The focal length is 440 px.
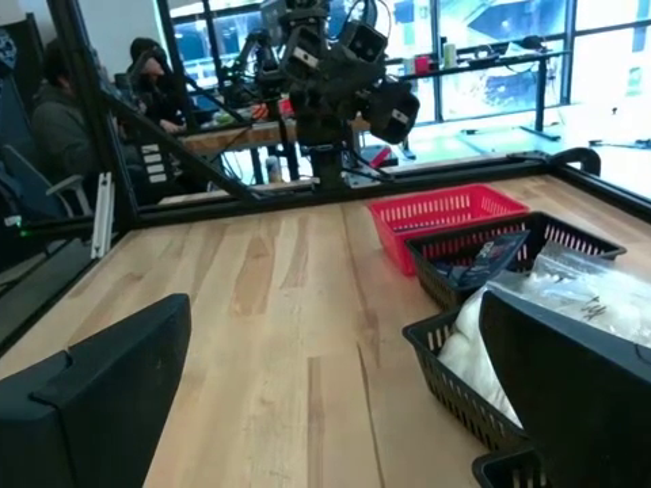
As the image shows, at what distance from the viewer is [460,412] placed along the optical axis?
0.289 metres

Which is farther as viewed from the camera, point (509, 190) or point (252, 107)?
point (252, 107)

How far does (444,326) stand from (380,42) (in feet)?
1.186

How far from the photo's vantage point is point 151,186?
185.6cm

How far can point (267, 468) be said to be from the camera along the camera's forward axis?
0.929 ft

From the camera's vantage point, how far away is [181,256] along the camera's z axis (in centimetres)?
63.1

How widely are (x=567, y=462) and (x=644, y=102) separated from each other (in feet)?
14.760

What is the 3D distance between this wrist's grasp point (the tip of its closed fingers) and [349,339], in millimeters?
298

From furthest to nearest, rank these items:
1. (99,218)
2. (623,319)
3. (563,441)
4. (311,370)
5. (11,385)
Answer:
1. (99,218)
2. (311,370)
3. (623,319)
4. (563,441)
5. (11,385)

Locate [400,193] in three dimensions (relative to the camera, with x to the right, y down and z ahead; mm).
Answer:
(128, -87, 768)

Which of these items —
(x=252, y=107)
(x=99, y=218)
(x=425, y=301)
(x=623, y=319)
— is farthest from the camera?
(x=252, y=107)

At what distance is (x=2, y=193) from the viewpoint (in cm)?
75.7

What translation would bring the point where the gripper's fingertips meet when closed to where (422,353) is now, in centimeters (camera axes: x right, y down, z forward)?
(5.8, 5.3, 18.5)

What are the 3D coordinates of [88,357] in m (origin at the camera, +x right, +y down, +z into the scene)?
(-0.038, 0.018, 0.070)

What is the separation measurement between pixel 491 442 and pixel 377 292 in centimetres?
22.2

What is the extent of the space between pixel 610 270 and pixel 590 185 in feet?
1.301

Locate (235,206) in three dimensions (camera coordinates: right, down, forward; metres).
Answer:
(-0.157, -0.065, 0.763)

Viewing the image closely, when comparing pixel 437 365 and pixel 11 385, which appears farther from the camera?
pixel 437 365

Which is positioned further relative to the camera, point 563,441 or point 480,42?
point 480,42

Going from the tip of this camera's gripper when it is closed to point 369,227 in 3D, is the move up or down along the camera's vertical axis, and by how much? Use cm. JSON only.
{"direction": "up", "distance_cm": 4.3}

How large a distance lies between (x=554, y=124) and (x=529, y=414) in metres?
4.276

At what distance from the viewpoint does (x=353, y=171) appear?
0.791 metres

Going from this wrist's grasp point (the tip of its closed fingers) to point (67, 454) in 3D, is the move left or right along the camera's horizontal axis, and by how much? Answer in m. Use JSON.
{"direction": "left", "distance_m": 0.041}

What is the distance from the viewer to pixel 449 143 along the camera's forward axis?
11.929 ft

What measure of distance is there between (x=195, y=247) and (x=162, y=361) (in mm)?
594

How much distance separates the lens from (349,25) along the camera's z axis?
52.6 cm

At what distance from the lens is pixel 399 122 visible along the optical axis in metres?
0.533
